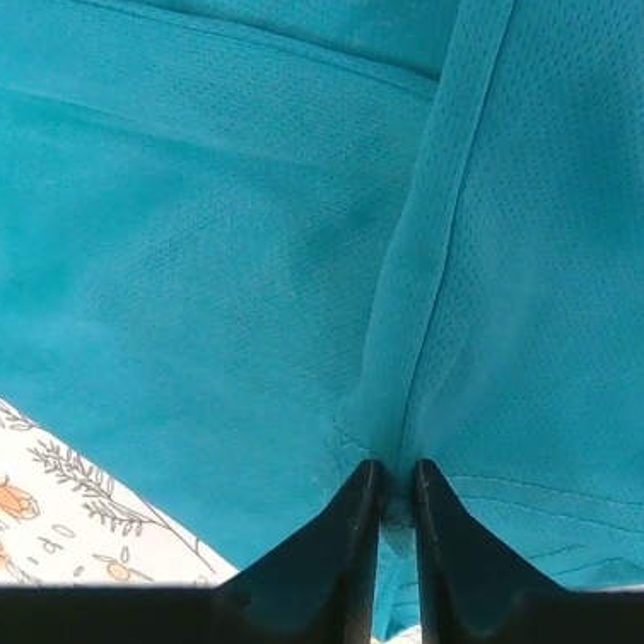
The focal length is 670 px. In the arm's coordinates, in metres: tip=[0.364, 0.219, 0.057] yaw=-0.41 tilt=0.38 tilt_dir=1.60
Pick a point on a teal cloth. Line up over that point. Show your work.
Teal cloth: at (262, 234)
Spot straight below the gripper: (402, 450)
Gap right in the image ≈ -0.040 m
Gap up in the image ≈ 0.039 m
Image right, in the arm's axes = (cos(yaw), sin(yaw)) = (cos(-0.41), sin(-0.41)) = (0.917, -0.399)
Image up, in the arm's axes = (-sin(yaw), cos(yaw)) = (0.399, 0.917)
Move = gap right · image right + gap up · image up = -0.040 · (0.917, -0.399) + 0.039 · (0.399, 0.917) = (-0.021, 0.052) m
Target = tip + move = (0.364, 0.219) + (-0.021, 0.052) = (0.343, 0.271) m
Distance to move = √((-0.021)² + 0.052²) = 0.056 m
Lined up to begin with (within 0.02 m)? 0.056 ≥ 0.02, so no
